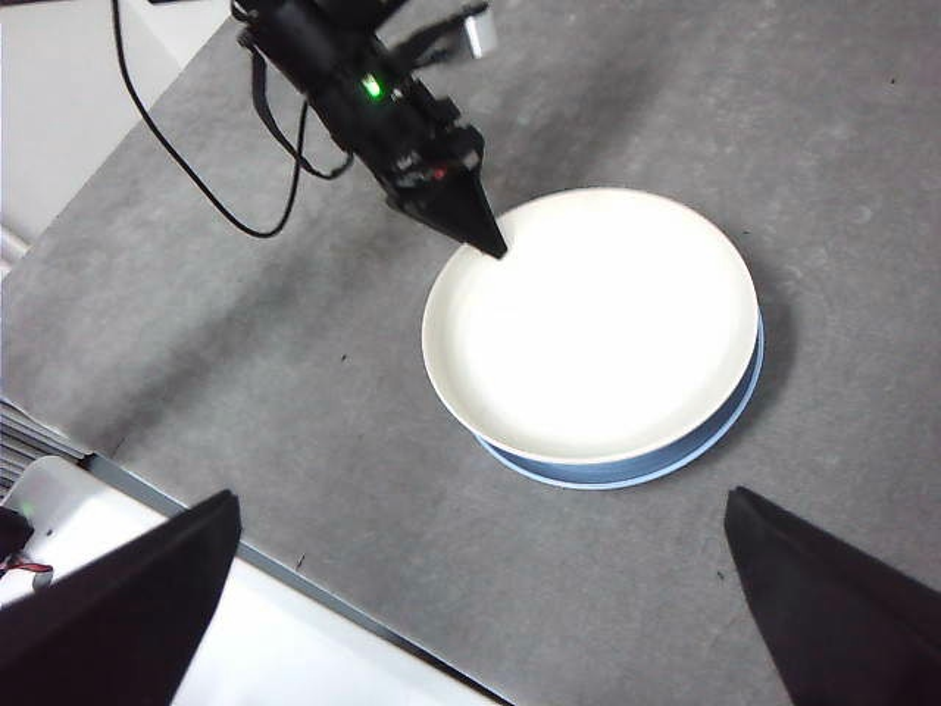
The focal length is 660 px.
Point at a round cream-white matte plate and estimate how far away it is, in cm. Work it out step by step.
Pixel: (590, 346)
Edges: (422, 325), (756, 325)
Apparent size = 756 - 422 = 334 px
Actual size ≈ 20.7 cm
Depth = focal length · actual size / apparent size = 660 · 20.7 / 334 = 40.9 cm
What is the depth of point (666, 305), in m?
0.425
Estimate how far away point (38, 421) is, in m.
0.600
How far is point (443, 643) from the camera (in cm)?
39.2
